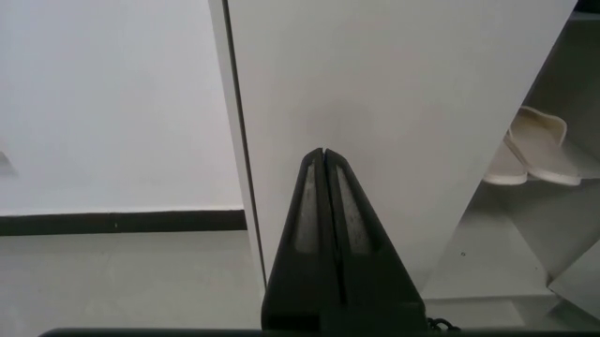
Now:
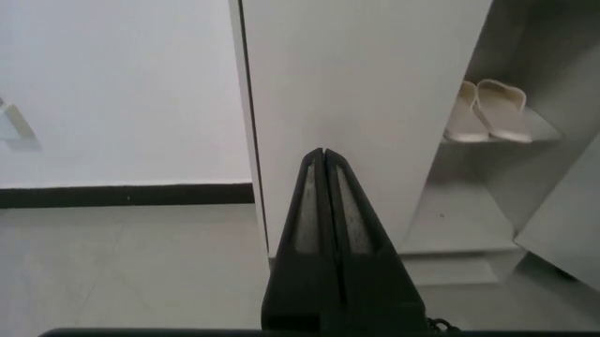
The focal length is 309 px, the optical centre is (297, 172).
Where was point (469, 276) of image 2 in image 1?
[493, 322]
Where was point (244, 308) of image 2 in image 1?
out of view
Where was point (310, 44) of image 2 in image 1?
[315, 84]
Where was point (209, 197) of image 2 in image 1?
[203, 225]
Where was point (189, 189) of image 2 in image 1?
[181, 216]
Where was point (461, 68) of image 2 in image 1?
[509, 110]
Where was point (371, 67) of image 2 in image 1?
[393, 110]
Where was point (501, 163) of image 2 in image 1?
[530, 195]
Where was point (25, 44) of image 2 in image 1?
out of view
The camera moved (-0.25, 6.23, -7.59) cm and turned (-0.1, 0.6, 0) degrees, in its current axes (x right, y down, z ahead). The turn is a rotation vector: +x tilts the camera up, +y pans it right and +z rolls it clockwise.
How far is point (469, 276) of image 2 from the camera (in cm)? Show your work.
In image 1: (493, 322)
Lens distortion: small
Without the rotation = (493, 322) rotated by (0.1, -0.6, 0) degrees = (488, 320)
Disparity in y = 320 - 276 = 44 px
Pixels from centre = 320 - 172 = 148 px
Depth = (focal length * move down - pixels from centre * move ahead) / disparity = (309 * 6.23 - 148 * (-7.59)) / 44 = (1925.07 - (-1123.32)) / 44 = 3048.39 / 44 = 69.3 cm
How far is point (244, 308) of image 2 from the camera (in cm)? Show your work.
In image 1: out of view, so can't triangulate
Depth by eye ~ 65.7 cm
